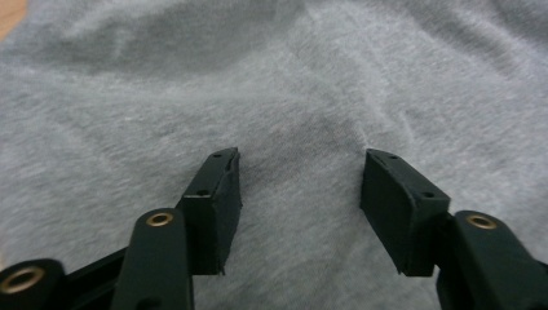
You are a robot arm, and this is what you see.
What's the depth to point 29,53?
I'd estimate 128mm.
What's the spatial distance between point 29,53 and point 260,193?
Roughly 125mm in a straight line.
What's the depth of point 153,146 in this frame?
I'd estimate 114mm.
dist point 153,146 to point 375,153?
Around 87mm, point to point.
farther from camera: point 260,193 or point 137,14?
I'd go with point 137,14.
